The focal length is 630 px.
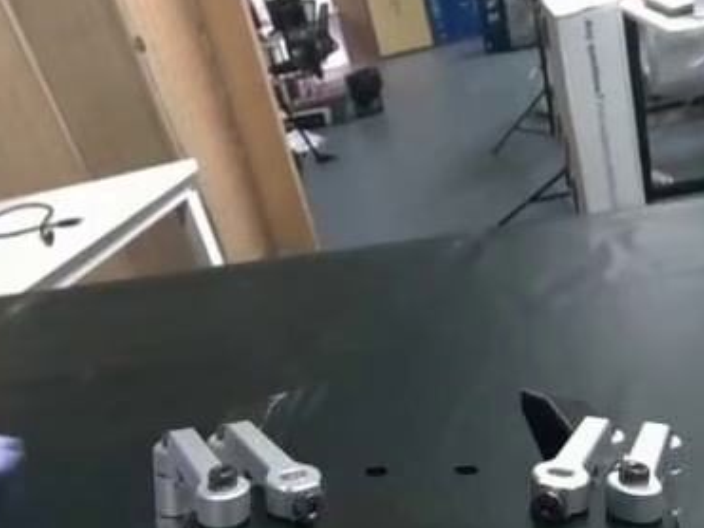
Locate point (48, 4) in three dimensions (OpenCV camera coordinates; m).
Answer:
(-0.980, -0.837, 2.038)

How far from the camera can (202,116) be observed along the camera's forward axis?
2275 millimetres

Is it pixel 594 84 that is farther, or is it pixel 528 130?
pixel 528 130

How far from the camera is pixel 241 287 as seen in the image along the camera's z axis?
2.068 ft

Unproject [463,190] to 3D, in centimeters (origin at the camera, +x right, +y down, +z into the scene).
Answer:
(54.6, -35.4, 300.5)

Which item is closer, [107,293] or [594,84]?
[107,293]

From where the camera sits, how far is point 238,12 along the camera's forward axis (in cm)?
205.0

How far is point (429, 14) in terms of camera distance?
708.2 cm

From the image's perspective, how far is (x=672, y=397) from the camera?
1.089 feet

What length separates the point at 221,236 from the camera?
2263 millimetres

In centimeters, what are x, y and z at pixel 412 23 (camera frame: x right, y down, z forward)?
(70.7, -276.6, 714.1)

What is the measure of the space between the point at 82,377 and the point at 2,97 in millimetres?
2126

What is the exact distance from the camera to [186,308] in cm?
62.2

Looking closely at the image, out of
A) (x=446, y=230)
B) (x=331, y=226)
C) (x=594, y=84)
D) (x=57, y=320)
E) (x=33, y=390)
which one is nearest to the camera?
(x=33, y=390)

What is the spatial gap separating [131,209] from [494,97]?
3.770 m

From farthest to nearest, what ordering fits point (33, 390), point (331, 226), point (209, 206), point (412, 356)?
point (331, 226)
point (209, 206)
point (33, 390)
point (412, 356)

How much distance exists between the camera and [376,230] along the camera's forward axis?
9.408 feet

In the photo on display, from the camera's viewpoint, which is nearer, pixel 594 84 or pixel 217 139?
pixel 594 84

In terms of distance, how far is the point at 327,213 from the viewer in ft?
10.669

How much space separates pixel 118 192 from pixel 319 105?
13.765ft

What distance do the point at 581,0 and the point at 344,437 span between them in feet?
3.625

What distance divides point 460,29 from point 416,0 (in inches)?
23.43
